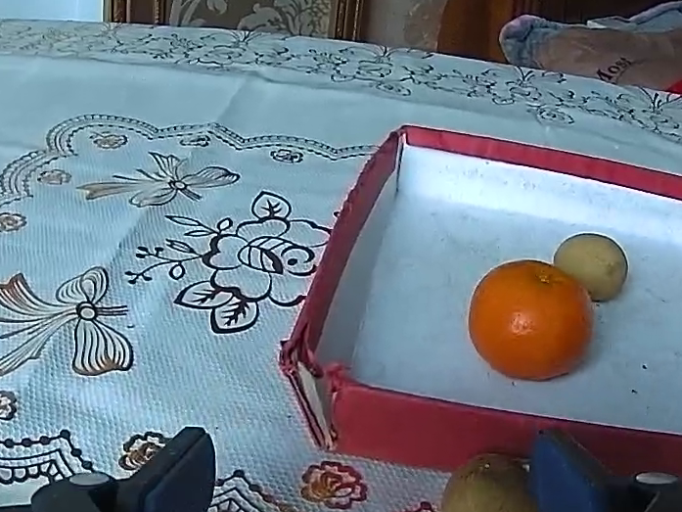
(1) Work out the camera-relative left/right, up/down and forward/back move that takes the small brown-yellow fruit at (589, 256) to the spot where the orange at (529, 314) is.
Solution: left by 37 mm, down by 19 mm, back by 56 mm
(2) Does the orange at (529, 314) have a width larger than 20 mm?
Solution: yes
